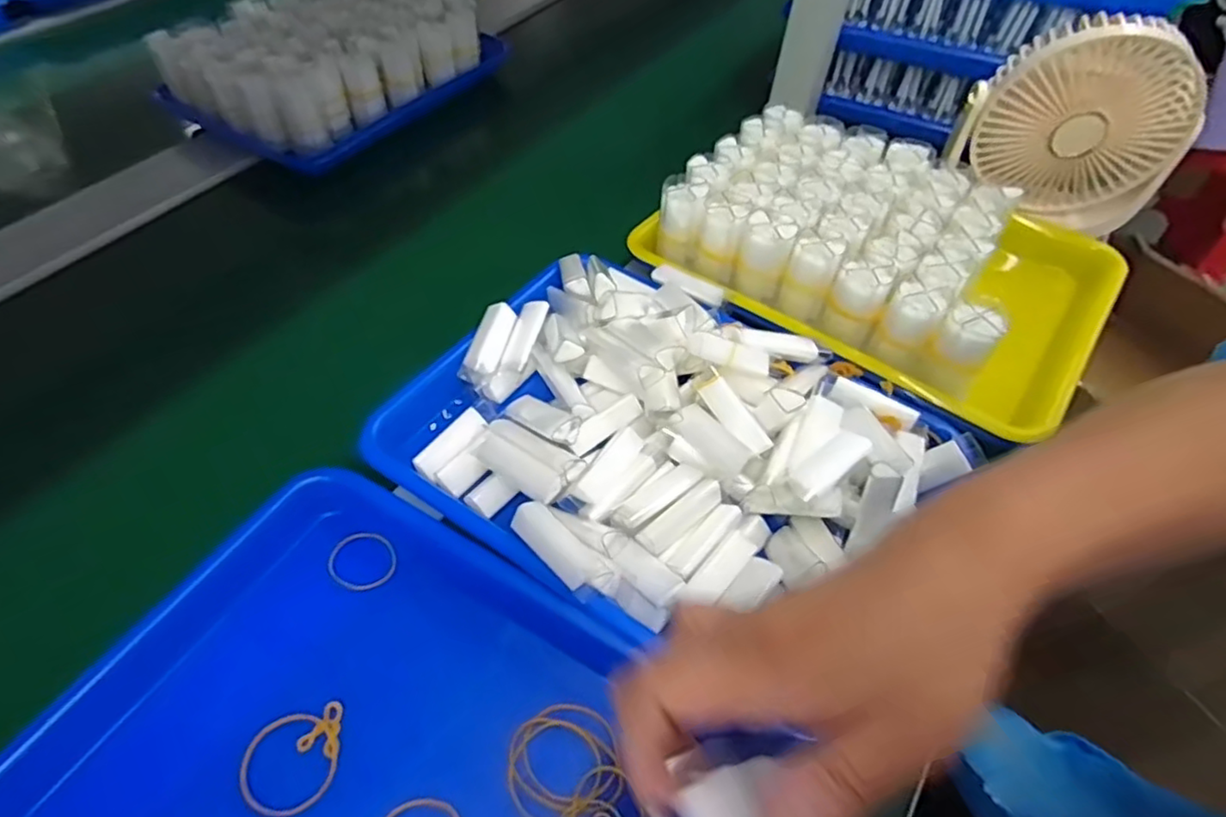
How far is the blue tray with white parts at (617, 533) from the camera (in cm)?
40.5
